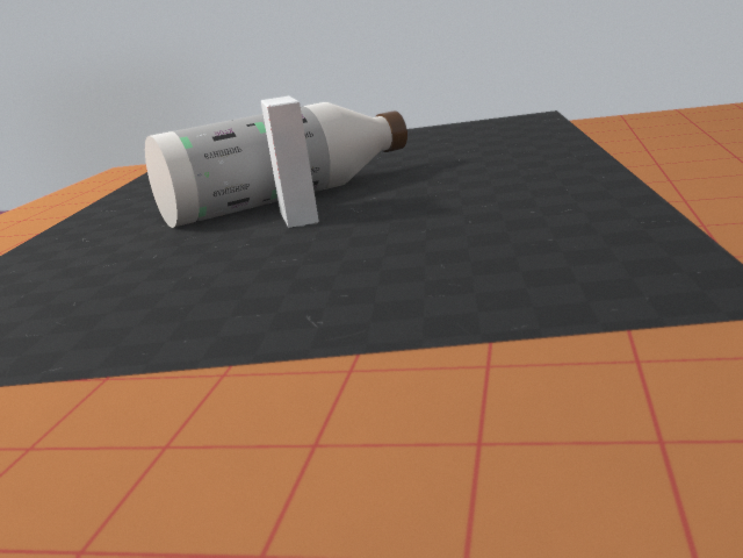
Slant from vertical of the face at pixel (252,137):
40°
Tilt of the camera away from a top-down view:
71°
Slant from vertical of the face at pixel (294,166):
0°
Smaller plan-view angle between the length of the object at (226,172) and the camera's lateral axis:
30°
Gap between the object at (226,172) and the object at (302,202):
0.8 centimeters
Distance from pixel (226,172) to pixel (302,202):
6.4 centimeters
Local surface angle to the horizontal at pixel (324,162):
79°
